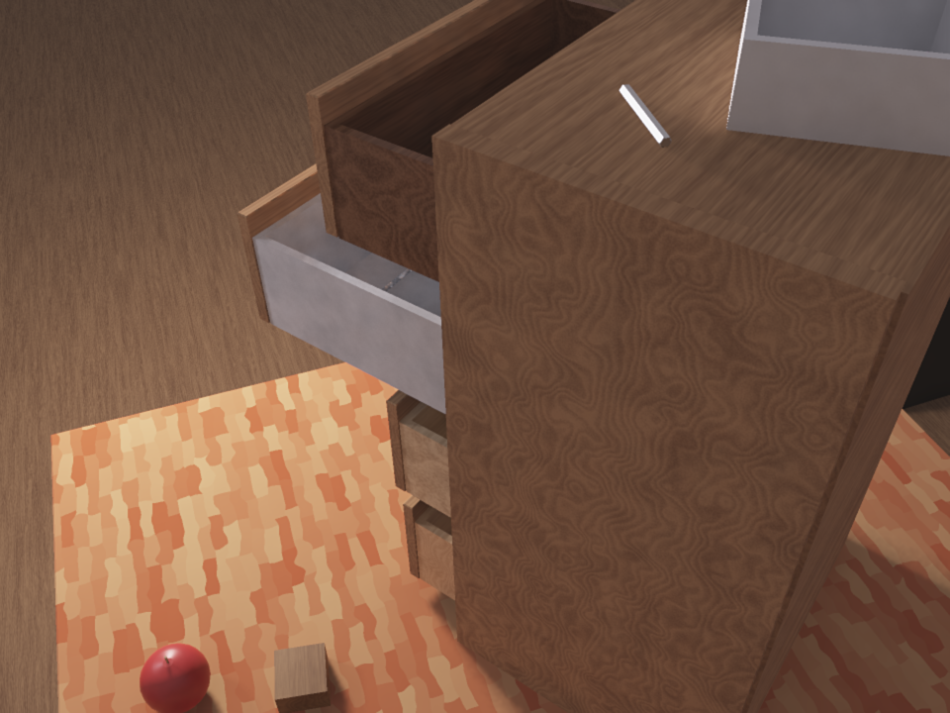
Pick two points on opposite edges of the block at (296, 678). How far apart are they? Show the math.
True span ≈ 5.3 cm
Opposite edges: (274, 681), (328, 675)
Apparent span = √((328 − 274)² + (681 − 675)²) = 54 px
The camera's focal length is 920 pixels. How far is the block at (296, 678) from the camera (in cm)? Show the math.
Distance = focal length × true span ÷ apparent span = 920 × 5.3 ÷ 54 = 90.3 cm
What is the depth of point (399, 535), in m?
1.072
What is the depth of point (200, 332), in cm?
263.2
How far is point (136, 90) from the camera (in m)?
3.757
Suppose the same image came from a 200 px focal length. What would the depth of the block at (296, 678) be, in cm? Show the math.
Distance = focal length × true span ÷ apparent span = 200 × 5.3 ÷ 54 = 19.6 cm
